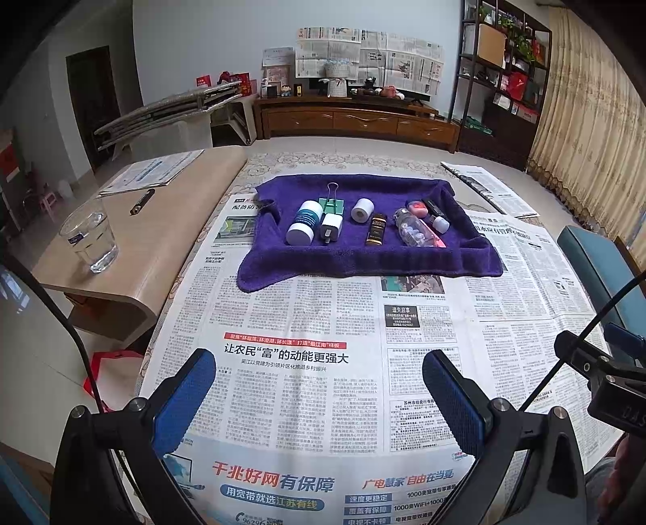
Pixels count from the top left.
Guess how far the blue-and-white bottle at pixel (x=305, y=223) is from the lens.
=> About 32.9 cm
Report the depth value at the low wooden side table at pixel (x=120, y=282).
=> About 25.1 cm
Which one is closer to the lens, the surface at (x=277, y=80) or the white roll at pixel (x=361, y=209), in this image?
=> The white roll at pixel (x=361, y=209)
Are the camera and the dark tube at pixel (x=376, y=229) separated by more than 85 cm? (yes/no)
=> No
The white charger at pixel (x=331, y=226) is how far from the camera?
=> About 33.8 cm
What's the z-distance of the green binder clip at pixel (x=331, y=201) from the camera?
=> About 39.1 cm
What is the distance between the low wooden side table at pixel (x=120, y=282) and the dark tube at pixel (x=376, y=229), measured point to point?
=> About 37.1 cm
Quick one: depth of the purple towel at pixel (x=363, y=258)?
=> About 30.2 cm
